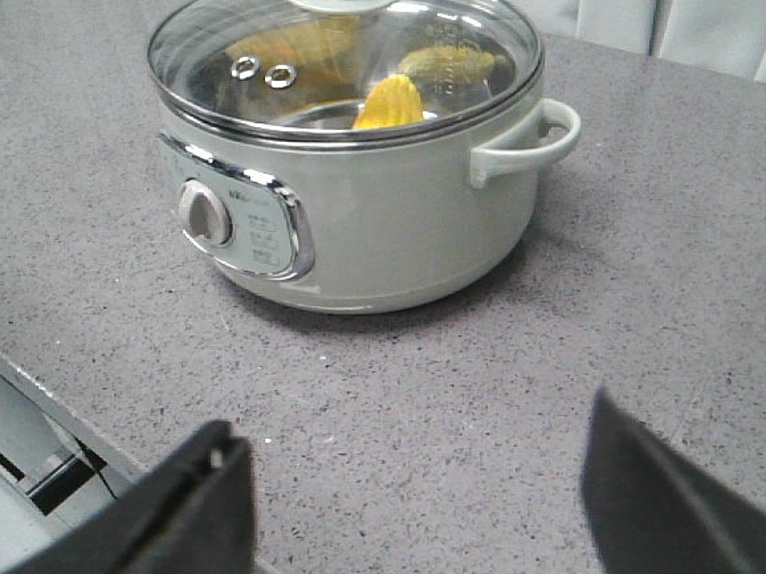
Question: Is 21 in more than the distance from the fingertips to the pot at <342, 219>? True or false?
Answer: True

